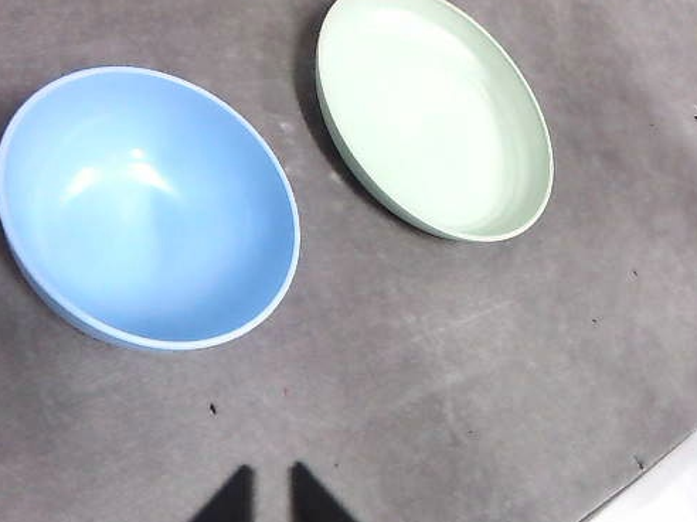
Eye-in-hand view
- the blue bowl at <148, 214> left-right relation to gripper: left
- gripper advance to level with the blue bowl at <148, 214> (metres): 0.227
